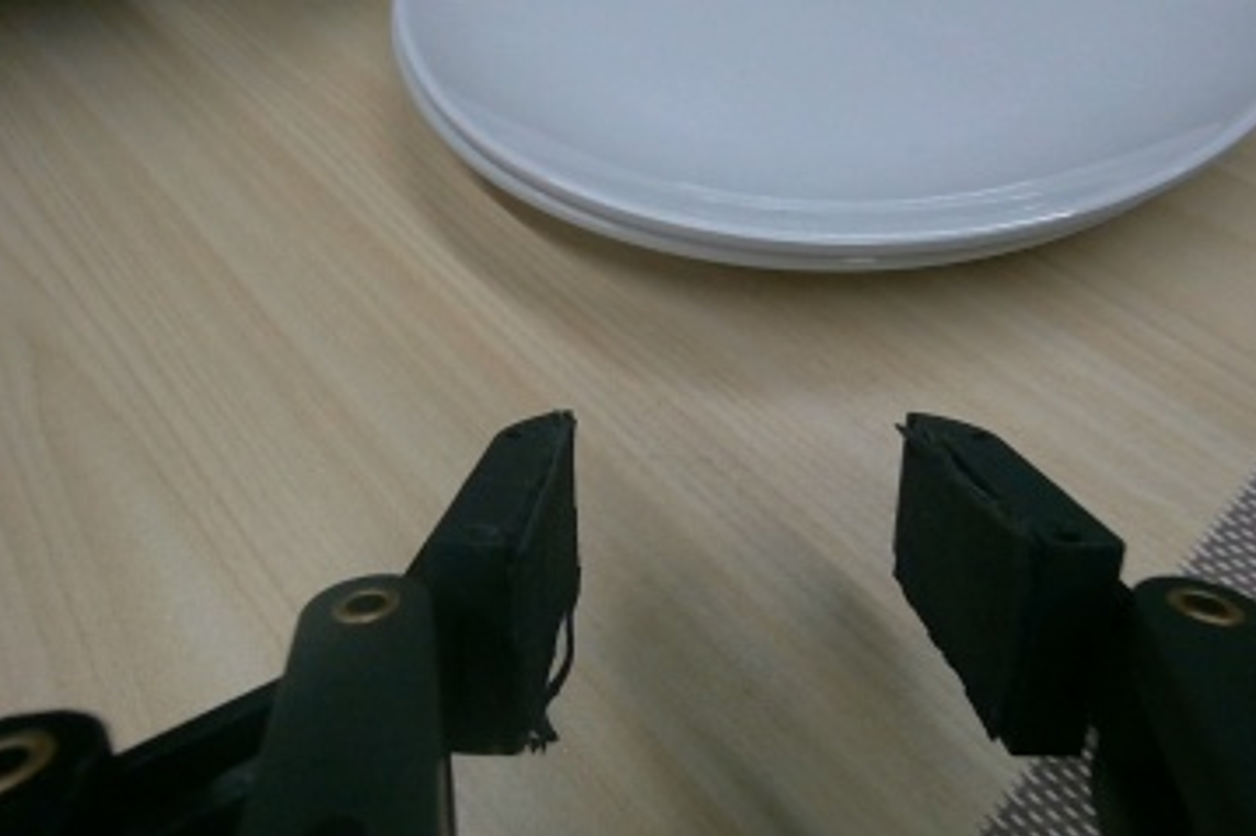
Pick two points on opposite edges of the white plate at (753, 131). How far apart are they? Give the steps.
Actual span ≈ 14.5 cm
Edge pixels: (442, 134), (1243, 134)
Apparent span = 1243 - 442 = 801 px
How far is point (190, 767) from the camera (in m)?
0.058
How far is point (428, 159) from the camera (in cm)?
17.7
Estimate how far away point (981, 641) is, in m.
0.074
